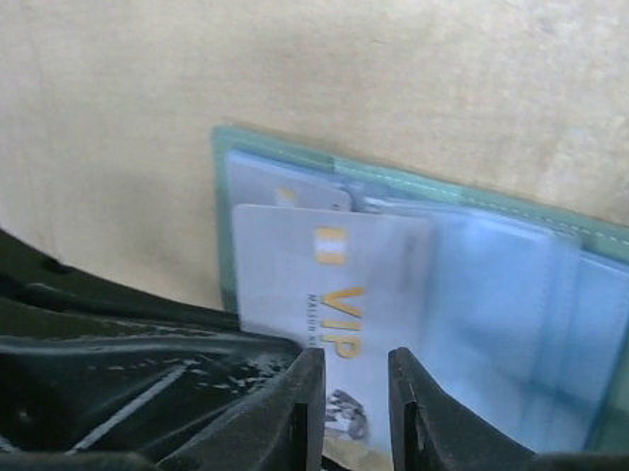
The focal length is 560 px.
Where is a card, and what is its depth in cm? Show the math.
Position in the image: (330, 279)
Edge pixels: (241, 322), (420, 337)
Size in pixels = sqrt((420 - 241)^2 + (337 - 322)^2) = 180 px
True size: about 5.4 cm
Depth = focal length * true size / size in pixels = 560 * 5.4 / 180 = 16.8 cm
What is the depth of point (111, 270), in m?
0.307
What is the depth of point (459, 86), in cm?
13.7
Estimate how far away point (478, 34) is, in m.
0.130
